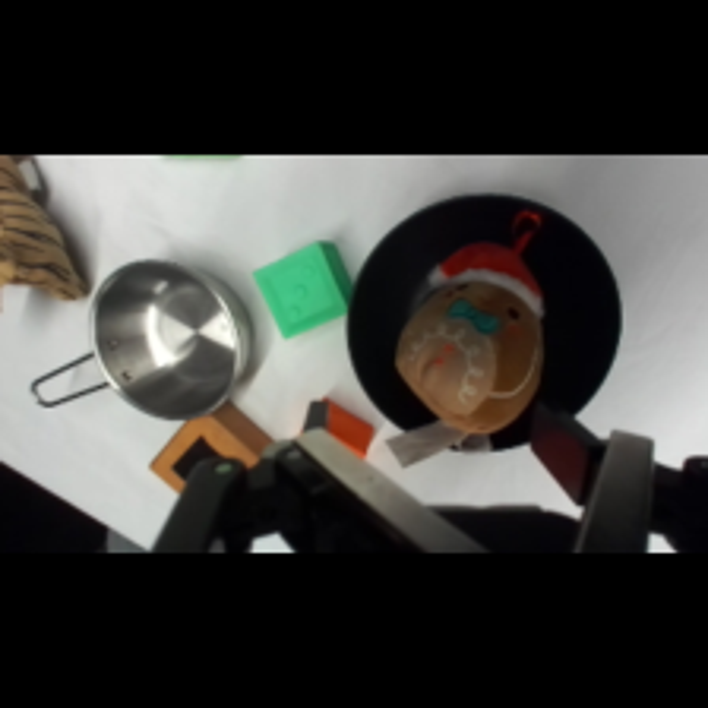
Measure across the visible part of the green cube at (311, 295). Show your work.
True span ~ 5.4 cm
Edge pixels: (290, 253), (324, 321)
Span in pixels = sqrt((324 - 290)**2 + (321 - 253)**2) = 76 px
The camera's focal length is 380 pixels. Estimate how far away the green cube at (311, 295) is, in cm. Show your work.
Distance from the camera = focal length * true span / span in pixels = 380 * 5.4 / 76 = 27.0 cm
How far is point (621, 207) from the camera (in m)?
0.28
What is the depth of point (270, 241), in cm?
32.3
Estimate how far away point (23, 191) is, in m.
0.32
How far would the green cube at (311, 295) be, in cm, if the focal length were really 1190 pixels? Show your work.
Distance from the camera = focal length * true span / span in pixels = 1190 * 5.4 / 76 = 84.6 cm
